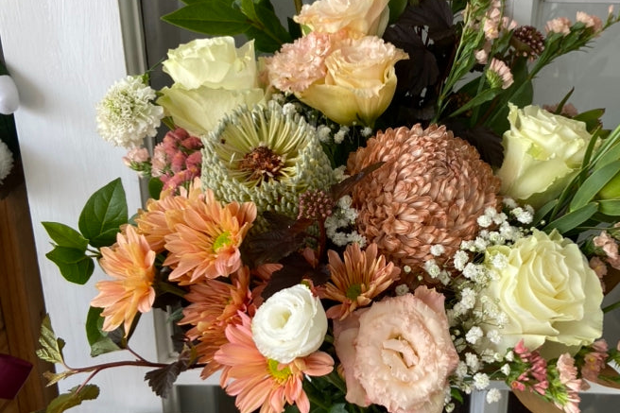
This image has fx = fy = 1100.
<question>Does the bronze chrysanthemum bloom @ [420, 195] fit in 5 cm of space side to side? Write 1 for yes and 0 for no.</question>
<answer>0</answer>
